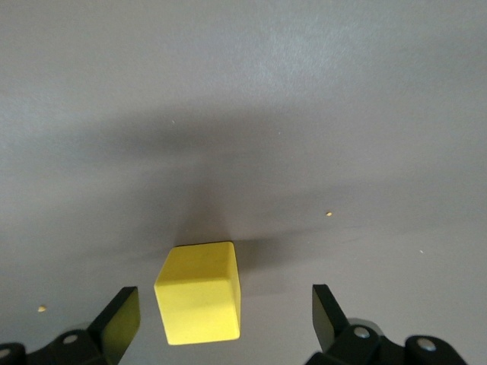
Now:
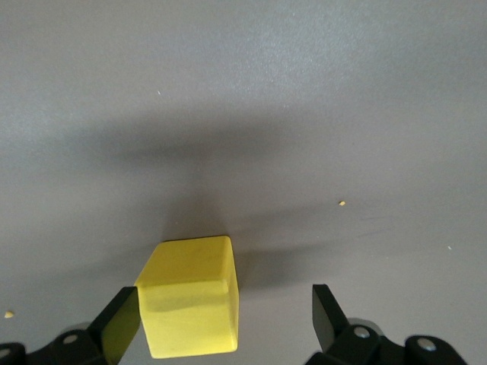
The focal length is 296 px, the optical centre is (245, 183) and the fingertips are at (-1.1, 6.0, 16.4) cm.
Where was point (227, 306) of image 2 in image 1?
[231, 301]
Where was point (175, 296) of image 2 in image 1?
[188, 293]
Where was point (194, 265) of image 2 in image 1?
[203, 267]
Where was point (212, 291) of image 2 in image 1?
[219, 289]
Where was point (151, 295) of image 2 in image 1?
[167, 292]
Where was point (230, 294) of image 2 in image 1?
[234, 291]
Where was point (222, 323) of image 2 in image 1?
[227, 315]
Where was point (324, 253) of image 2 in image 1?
[314, 256]
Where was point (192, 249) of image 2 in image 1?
[201, 254]
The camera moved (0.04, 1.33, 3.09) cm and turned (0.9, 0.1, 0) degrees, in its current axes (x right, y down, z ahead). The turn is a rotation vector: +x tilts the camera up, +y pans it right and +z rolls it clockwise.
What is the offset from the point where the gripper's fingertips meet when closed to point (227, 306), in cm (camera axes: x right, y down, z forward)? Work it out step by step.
Same point in image 1: (231, 301)
Lens distortion: small
Without the rotation = (231, 301) rotated by (-0.9, -0.1, 0) degrees = (230, 306)
Disparity in x = 230 - 227 = 3 px, too small to triangulate
Estimated depth ≈ 15.3 cm
Right of the camera = (x - centre x) × depth / focal length = (227 - 245) × 15.3 / 296 = -0.9 cm
Down from the camera = (y - centre y) × depth / focal length = (306 - 183) × 15.3 / 296 = 6.4 cm
From the fingertips = (right, down, depth) - fingertips = (-0.9, 6.4, 15.3) - (-1.1, 6.0, 16.4) = (0.2, 0.4, -1.1) cm
Between the fingers? yes
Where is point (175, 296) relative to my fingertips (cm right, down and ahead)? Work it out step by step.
Same point in image 1: (188, 293)
Lens distortion: small
Without the rotation = (188, 293) rotated by (-0.9, -0.1, 0) degrees = (187, 298)
Disparity in x = 187 - 175 = 12 px
Pixels from centre = 187 - 245 = -58 px
Depth = (focal length × move right - pixels from centre × move ahead) / disparity = (296 × 0.04 - (-58) × 3.09) / 12 = (11.84 - (-179.22)) / 12 = 191.06 / 12 = 15.9 cm
Right of the camera = (x - centre x) × depth / focal length = (175 - 245) × 15.9 / 296 = -3.8 cm
Down from the camera = (y - centre y) × depth / focal length = (296 - 183) × 15.9 / 296 = 6.1 cm
From the fingertips = (right, down, depth) - fingertips = (-3.8, 6.1, 15.9) - (-1.1, 6.0, 16.4) = (-2.7, 0.1, -0.5) cm
Between the fingers? maybe
